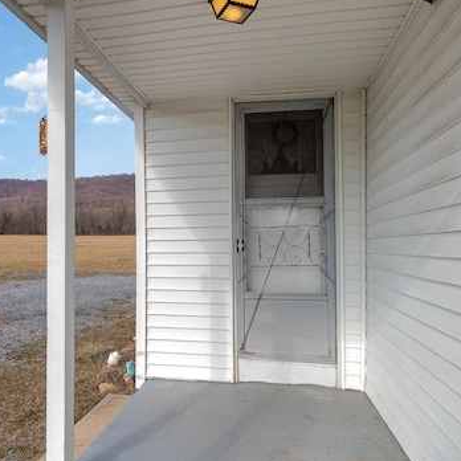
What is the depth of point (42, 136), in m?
1.931
